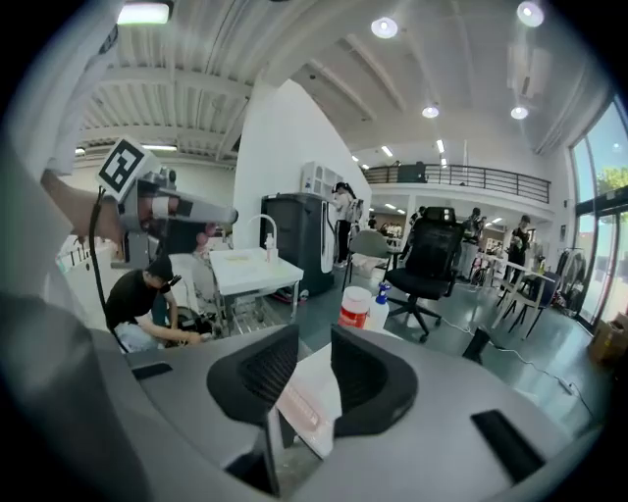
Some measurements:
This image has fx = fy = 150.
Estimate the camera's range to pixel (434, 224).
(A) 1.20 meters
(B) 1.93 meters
(A) 1.20 meters
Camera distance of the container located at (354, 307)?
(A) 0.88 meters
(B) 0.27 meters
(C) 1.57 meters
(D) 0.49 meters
(B) 0.27 meters
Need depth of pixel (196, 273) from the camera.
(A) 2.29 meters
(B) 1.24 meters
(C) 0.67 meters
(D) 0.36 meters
(B) 1.24 meters
